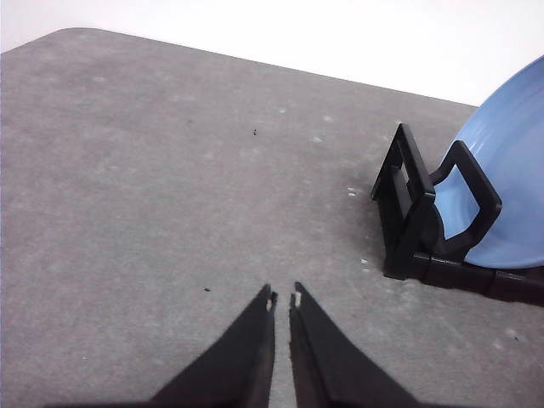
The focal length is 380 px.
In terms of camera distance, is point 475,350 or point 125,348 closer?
point 125,348

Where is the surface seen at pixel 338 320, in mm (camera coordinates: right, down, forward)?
(37, 78, 258)

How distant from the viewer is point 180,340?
0.225 m

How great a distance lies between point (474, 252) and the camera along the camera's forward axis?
29.0 cm

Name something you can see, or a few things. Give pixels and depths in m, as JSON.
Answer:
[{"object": "blue plate", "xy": [510, 188], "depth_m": 0.320}]

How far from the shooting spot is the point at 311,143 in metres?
0.462

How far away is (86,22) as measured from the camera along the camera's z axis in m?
0.660

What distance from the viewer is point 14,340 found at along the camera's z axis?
20.7 centimetres

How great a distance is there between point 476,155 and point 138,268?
31.4cm

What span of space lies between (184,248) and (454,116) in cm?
52.9

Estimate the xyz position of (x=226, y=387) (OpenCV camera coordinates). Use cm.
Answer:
(-1.0, 3.4, 7.2)

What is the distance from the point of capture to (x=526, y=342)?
0.273 meters

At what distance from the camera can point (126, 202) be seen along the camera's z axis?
0.313 metres

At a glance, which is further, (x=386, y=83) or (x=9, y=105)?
(x=386, y=83)

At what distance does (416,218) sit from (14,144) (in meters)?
0.349

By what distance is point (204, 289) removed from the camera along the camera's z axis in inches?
10.16

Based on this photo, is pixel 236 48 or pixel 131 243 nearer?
pixel 131 243

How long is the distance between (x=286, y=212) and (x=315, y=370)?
26.6 cm
